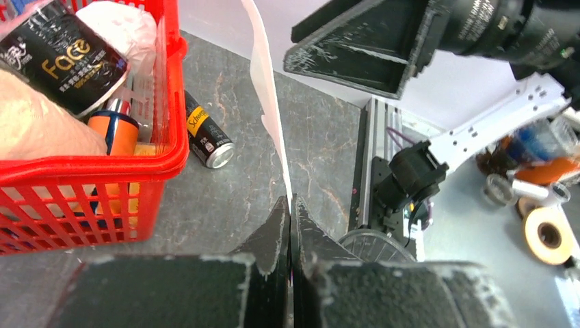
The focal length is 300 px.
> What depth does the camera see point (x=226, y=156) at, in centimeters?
49.3 cm.
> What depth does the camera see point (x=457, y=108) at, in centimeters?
75.1 cm.
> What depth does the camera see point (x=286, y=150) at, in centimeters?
58.2 cm.
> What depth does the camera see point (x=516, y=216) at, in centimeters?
70.8 cm.
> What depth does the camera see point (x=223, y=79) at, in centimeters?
63.4 cm.
